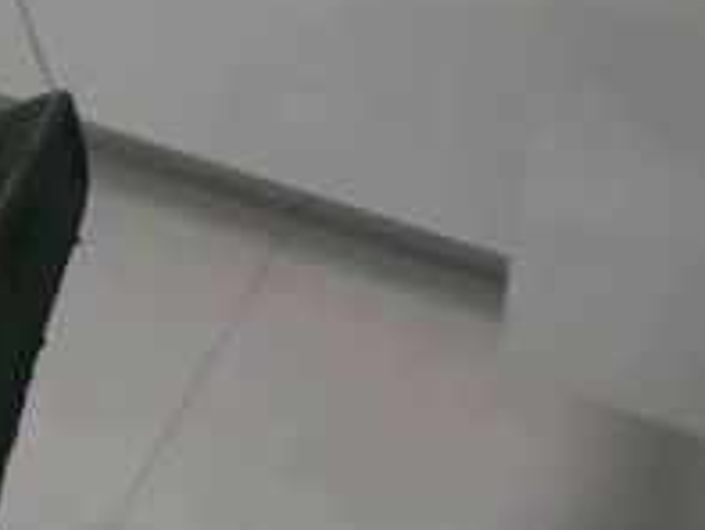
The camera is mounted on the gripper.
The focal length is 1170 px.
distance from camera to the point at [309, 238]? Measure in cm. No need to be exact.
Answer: 83 centimeters
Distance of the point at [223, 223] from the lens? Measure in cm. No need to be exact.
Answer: 85 centimeters
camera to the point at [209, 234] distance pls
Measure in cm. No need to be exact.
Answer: 84 centimeters
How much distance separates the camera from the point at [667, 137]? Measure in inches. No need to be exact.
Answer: 12 inches
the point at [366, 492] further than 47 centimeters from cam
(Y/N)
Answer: Y
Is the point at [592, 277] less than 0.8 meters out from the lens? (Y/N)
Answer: Y
